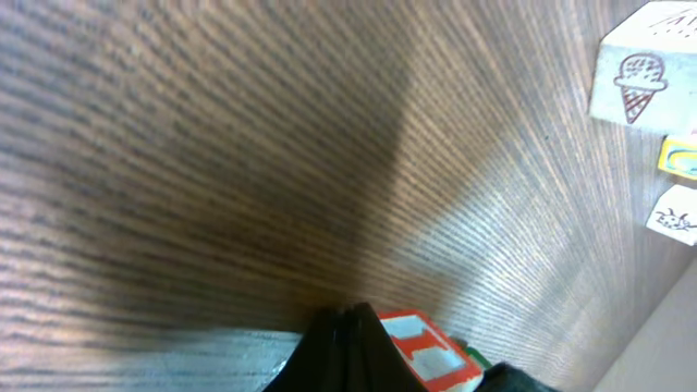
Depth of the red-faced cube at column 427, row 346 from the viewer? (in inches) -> 4.2
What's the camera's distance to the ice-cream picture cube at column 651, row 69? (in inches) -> 4.3
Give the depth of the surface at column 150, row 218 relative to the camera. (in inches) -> 2.4
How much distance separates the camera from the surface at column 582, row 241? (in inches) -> 8.1
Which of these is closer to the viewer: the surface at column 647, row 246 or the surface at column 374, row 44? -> surface at column 374, row 44
